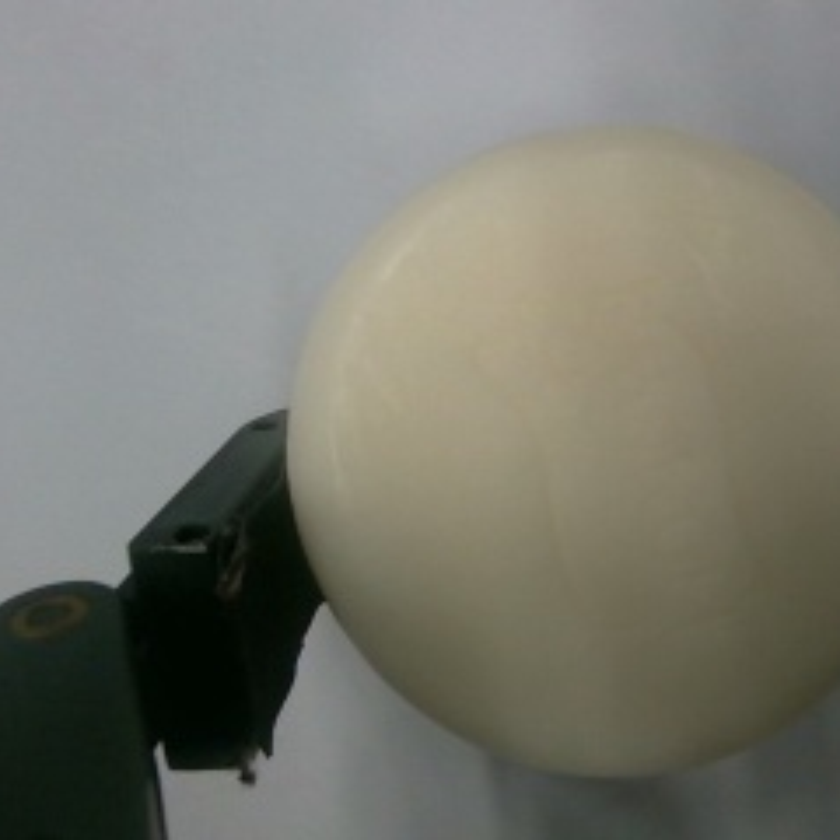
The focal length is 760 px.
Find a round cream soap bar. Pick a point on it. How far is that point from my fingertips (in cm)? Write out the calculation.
Where the fingertips would meet: at (566, 463), depth ≈ 11.2 cm
Round cream soap bar: at (607, 456), depth ≈ 6.0 cm
Ahead = object depth − fingertip depth = 6.0 − 11.2 = -5.2 cm
Right of the fingertips ≈ -0.1 cm
Down from the fingertips ≈ -0.4 cm
Straight-line distance = √(ahead² + right² + down²) = √((-5.2)² + (-0.1)² + (-0.4)²) = 5.2 cm
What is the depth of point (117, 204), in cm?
11.2
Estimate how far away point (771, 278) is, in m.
0.061
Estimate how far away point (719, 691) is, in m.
0.063
